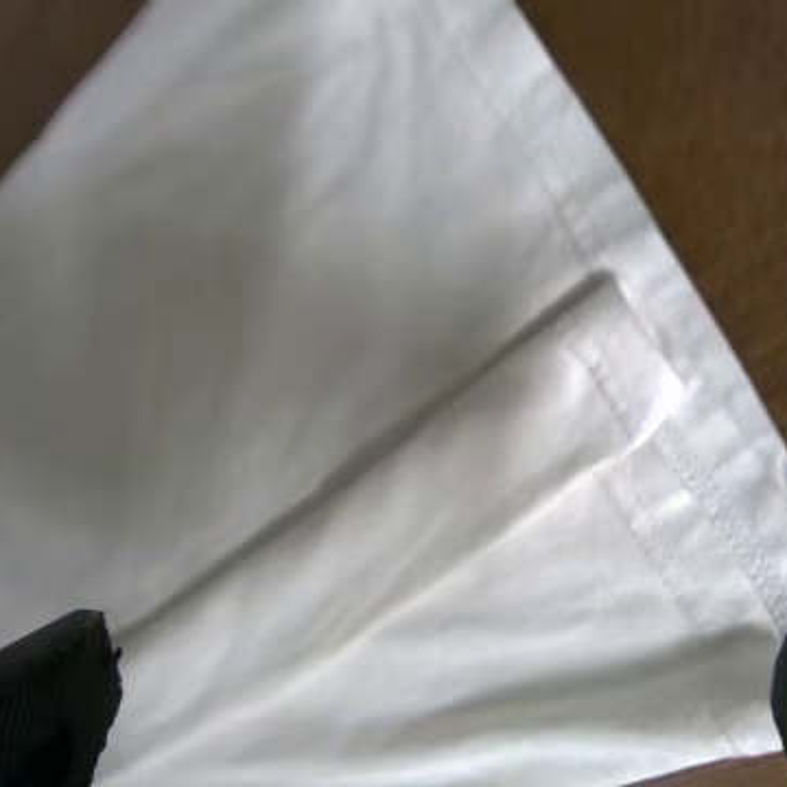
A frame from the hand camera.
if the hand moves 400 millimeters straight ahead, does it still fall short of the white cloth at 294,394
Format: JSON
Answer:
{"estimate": false}
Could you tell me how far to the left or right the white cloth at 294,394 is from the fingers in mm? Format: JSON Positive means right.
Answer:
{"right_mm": -52}
